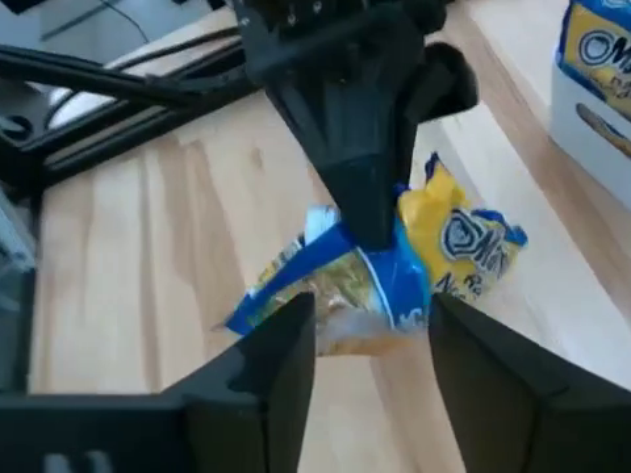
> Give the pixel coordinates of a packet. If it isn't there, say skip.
452,243
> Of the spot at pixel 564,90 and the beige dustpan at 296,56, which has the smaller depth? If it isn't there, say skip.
skip
